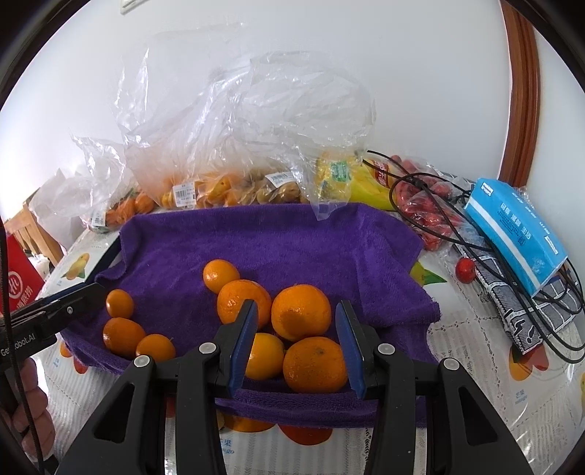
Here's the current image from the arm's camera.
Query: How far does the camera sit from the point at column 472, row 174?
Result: 0.366 m
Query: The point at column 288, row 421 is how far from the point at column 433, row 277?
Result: 0.189 m
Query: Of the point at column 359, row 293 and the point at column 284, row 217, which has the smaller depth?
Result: the point at column 359, row 293
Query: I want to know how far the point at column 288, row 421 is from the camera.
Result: 0.115 m
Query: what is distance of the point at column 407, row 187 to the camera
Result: 0.272 m
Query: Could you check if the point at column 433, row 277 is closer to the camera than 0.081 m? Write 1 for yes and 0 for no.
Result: 0
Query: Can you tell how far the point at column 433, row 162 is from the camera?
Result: 0.368 m
